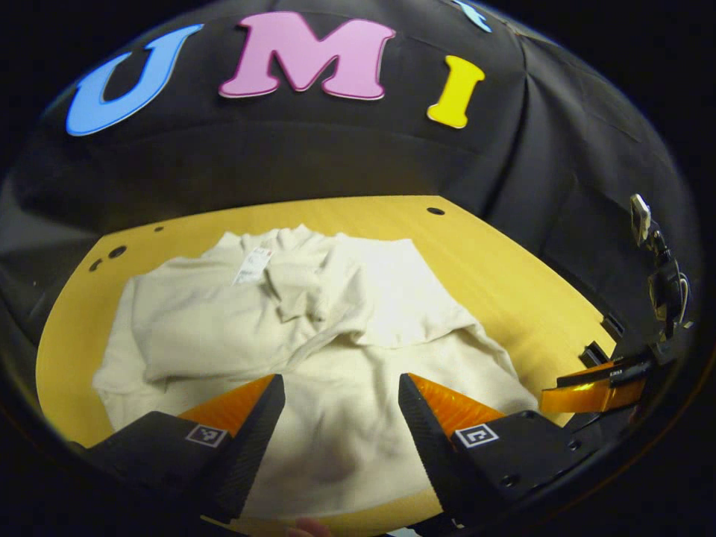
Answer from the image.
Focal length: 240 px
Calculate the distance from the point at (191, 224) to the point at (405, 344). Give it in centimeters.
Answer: About 54.5 cm.
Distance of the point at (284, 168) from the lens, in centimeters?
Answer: About 50.6 cm.
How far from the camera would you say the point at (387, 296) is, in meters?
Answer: About 0.273 m.
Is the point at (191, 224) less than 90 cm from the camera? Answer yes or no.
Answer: Yes.
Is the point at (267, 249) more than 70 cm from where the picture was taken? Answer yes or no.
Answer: No.
